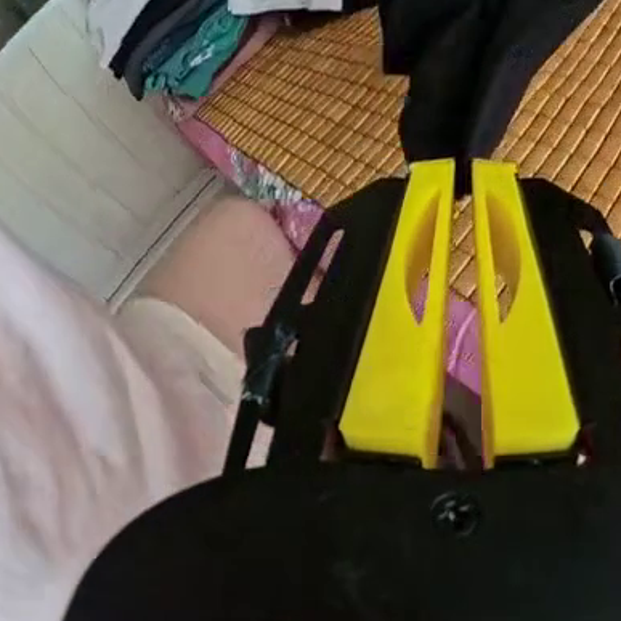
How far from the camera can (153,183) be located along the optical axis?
1517 millimetres

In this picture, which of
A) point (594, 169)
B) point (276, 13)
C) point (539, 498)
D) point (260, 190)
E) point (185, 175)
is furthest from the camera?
point (185, 175)

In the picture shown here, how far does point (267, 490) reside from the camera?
6.1 cm

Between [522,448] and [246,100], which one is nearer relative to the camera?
[522,448]

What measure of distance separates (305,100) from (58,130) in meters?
0.97

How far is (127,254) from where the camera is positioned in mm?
1664

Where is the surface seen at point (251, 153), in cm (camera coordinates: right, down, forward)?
(-10.5, -24.7, 71.5)

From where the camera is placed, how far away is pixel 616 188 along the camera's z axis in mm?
344

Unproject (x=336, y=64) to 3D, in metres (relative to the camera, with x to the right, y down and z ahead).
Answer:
(0.026, -0.411, 0.694)

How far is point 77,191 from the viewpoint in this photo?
141.4cm

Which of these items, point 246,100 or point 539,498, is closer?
point 539,498

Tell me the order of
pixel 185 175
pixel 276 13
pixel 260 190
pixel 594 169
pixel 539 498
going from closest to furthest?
1. pixel 539 498
2. pixel 594 169
3. pixel 260 190
4. pixel 276 13
5. pixel 185 175

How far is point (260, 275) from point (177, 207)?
1.17m

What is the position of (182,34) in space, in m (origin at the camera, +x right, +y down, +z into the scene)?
(-0.287, -0.506, 0.777)

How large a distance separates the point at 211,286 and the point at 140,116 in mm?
1038

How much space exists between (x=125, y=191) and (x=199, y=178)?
26.4 cm

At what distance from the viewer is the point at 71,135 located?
4.187 feet

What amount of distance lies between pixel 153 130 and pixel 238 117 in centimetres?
72.6

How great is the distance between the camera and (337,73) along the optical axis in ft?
2.23

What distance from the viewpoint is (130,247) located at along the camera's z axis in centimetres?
165.3

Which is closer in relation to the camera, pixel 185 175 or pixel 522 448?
pixel 522 448

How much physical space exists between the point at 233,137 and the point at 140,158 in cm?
80.8

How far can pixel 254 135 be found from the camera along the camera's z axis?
735 mm
